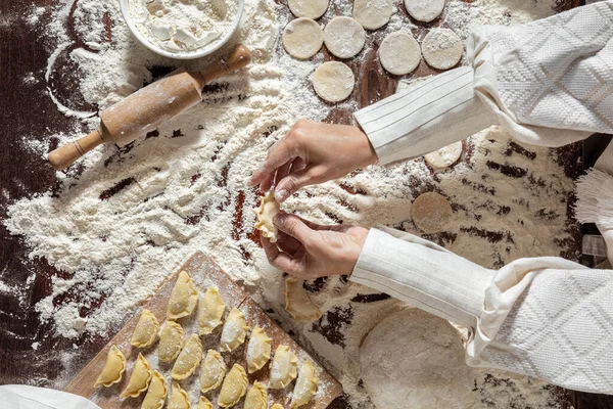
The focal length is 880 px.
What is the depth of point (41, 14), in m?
1.257
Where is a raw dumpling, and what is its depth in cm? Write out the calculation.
Location: (257, 350)
Opposite edges: (254, 371), (261, 328)
Span in pixels = √((261 - 254)² + (371 - 328)²) = 44 px
Actual span ≈ 5.9 cm
Distance from the camera = focal length · actual span / span in pixels = 880 · 5.9 / 44 = 118.0 cm
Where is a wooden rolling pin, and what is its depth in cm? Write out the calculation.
Location: (149, 108)
Opposite edges: (51, 164), (249, 53)
Span in pixels = √((249 - 51)² + (164 - 53)²) = 227 px
Actual span ≈ 30.9 cm
Distance from the camera = focal length · actual span / span in pixels = 880 · 30.9 / 227 = 119.8 cm
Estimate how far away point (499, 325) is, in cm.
110.9
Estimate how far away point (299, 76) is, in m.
1.260
